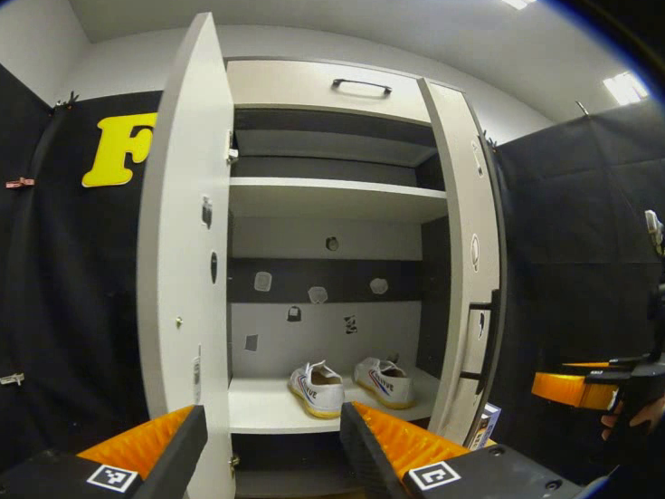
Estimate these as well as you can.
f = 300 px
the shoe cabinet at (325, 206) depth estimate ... 61.1 centimeters
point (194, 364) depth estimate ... 20.7 centimeters
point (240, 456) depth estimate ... 46.3 centimeters
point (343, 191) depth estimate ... 51.4 centimeters
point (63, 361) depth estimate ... 53.1 centimeters
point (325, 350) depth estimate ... 69.1 centimeters
